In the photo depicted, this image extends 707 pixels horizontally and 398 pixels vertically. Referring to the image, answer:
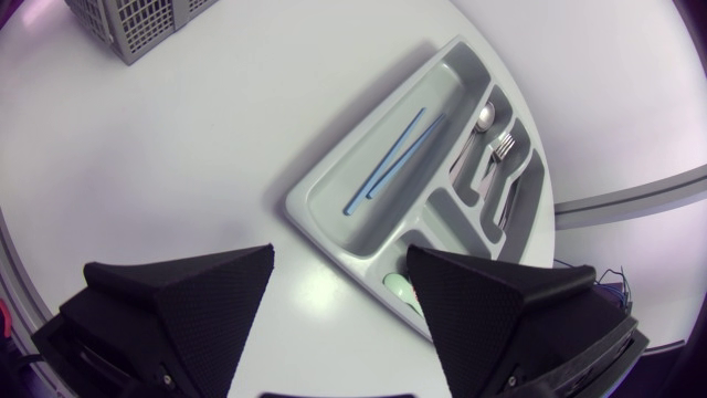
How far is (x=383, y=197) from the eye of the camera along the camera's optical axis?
0.819 feet

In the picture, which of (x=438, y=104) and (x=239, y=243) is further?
(x=438, y=104)

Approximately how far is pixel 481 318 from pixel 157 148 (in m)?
0.240

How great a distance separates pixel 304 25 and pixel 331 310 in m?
0.311

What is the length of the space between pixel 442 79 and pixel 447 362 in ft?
1.212

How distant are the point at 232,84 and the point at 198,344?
22.1 cm

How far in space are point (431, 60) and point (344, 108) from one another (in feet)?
0.394

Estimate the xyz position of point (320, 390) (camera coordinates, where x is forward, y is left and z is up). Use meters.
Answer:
(0.185, 0.022, -0.200)

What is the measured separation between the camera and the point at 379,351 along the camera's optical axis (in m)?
0.218

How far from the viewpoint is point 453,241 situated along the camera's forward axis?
267 mm

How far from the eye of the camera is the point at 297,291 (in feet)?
0.656

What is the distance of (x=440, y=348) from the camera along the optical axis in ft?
0.257

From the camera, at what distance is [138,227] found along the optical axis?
0.153m

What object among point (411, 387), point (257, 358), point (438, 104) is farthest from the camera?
point (438, 104)

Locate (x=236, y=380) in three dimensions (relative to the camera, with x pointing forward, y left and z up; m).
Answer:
(0.158, 0.095, -0.173)

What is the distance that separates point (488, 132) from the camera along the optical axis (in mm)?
335

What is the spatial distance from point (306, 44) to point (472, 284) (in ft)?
0.915

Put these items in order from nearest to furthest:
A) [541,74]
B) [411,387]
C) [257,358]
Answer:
[257,358], [411,387], [541,74]

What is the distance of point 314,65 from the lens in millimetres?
250

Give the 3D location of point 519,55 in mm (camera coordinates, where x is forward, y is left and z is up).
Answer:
(460, -451, 334)

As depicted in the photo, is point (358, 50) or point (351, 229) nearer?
point (351, 229)

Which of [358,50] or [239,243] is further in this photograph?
[358,50]

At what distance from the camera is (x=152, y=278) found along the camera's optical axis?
46 mm
